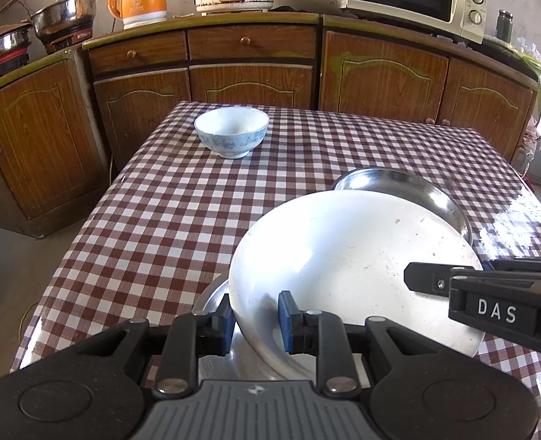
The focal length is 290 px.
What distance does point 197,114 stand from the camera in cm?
65.2

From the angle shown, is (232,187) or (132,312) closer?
(132,312)

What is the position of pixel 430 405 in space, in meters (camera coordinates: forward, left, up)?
(0.045, -0.035, -0.040)

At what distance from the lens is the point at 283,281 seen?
0.177 m

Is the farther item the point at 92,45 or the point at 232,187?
the point at 92,45

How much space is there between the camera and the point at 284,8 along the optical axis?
0.924 meters

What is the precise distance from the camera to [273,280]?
17.2 centimetres

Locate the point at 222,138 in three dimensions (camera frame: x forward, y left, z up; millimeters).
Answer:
(432, 74, 129)

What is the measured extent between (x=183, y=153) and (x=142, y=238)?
0.736 ft

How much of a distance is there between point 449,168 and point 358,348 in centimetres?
58.1

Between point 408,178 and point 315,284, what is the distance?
1.084ft

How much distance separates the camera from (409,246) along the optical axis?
18.3 centimetres

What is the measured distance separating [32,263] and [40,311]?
91.3cm

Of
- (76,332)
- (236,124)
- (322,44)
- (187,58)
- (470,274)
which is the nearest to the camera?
(470,274)

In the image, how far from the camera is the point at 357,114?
792 millimetres

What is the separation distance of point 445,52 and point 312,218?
31.61 inches

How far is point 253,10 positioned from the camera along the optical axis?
739 millimetres

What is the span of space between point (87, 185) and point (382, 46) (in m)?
1.150

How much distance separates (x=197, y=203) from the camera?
16.14 inches

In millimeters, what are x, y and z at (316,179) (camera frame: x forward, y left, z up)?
(460, -75, 67)

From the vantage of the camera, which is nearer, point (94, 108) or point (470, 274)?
point (470, 274)

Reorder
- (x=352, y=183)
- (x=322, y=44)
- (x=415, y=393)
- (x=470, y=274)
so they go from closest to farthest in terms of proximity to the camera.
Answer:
1. (x=415, y=393)
2. (x=470, y=274)
3. (x=352, y=183)
4. (x=322, y=44)

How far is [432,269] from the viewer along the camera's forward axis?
5.91 inches
